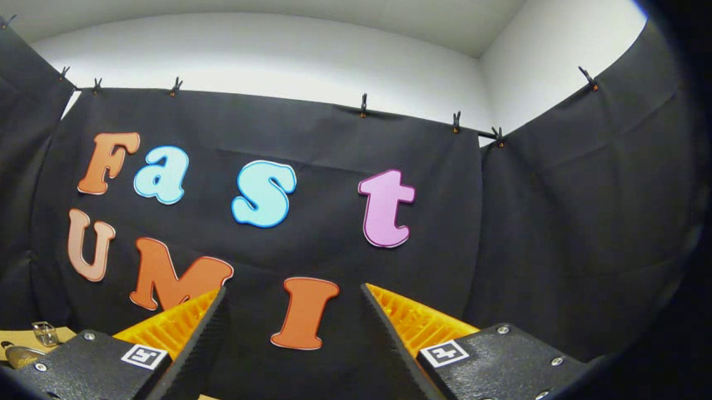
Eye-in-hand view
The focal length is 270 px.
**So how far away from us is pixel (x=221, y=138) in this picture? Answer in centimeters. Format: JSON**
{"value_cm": 70.0}

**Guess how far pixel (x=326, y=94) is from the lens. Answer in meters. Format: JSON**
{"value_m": 1.506}

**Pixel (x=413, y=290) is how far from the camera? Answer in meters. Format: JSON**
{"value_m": 0.712}

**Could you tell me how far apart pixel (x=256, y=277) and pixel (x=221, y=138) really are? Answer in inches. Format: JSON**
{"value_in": 18.7}

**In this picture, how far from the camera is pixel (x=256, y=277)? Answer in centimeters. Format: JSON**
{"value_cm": 64.8}

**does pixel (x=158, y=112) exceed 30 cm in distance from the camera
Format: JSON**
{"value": true}

